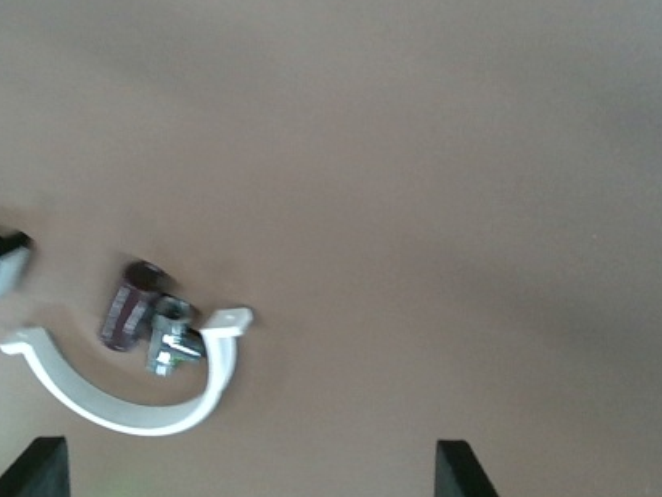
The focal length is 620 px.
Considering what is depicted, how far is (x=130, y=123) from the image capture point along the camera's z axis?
1.216ft

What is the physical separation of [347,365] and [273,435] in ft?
0.30

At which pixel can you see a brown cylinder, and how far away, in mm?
(135, 303), 403 mm

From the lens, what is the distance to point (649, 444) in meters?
0.41

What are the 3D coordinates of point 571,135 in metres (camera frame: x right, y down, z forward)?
(0.123, -0.058, 0.328)

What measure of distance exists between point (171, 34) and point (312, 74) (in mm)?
83

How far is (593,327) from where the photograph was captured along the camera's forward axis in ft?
1.24

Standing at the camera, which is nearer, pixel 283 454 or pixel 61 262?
pixel 61 262

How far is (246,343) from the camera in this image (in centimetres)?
43.1

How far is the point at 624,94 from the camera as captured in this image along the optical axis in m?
0.31

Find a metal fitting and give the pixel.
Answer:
(172, 340)

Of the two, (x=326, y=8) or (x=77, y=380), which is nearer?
(x=326, y=8)

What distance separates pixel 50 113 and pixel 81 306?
0.475 ft

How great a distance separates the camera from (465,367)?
1.335ft

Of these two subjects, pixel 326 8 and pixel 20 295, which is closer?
pixel 326 8

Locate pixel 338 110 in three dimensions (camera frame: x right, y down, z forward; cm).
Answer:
(0.4, -7.6, 34.4)

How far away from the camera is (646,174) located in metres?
0.33

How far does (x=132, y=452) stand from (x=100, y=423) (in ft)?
0.18

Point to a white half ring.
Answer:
[138, 420]

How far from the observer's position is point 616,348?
0.38 metres
